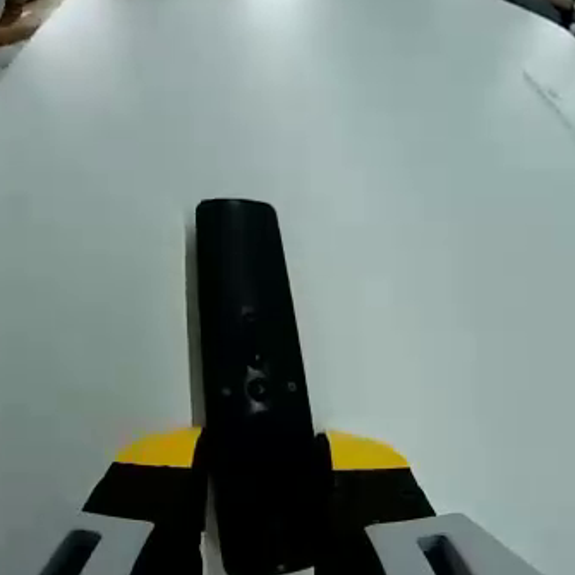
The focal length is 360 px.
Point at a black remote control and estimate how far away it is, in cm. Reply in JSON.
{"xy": [253, 369], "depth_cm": 11.6}
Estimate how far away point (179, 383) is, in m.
0.135
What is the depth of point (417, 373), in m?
0.138
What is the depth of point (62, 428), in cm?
12.1
